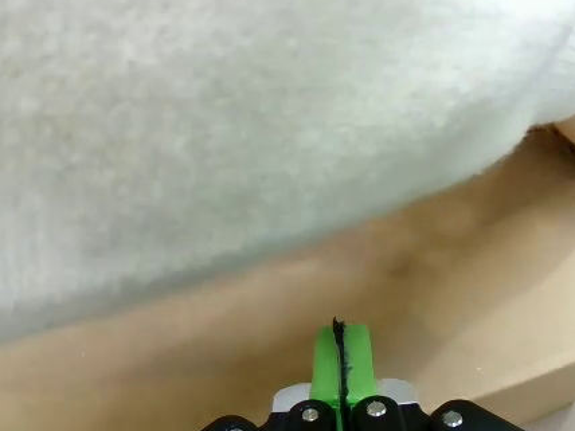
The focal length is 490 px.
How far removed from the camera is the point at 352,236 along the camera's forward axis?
20.3 centimetres

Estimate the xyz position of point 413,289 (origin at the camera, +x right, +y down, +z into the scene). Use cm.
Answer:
(4.9, 2.9, 18.6)

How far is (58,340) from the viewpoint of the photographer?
0.172m

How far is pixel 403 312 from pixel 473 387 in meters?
0.039

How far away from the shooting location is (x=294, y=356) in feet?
0.554

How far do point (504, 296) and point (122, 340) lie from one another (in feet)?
0.495

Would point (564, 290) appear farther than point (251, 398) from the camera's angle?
Yes

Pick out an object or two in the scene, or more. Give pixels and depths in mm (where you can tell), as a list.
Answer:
- white sleeve [208,86]
- box wall [516,289]: 183 mm

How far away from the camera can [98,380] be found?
16.2 centimetres

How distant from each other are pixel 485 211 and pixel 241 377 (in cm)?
13.1

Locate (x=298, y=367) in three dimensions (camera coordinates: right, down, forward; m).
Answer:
(0.004, 0.053, 0.166)

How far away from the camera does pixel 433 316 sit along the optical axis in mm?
177

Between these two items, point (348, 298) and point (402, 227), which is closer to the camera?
point (348, 298)

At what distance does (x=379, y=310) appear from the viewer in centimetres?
18.0

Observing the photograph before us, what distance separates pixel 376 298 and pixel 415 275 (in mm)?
20

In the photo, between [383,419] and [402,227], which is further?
[402,227]

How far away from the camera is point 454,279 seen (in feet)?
0.617

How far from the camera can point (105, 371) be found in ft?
0.540
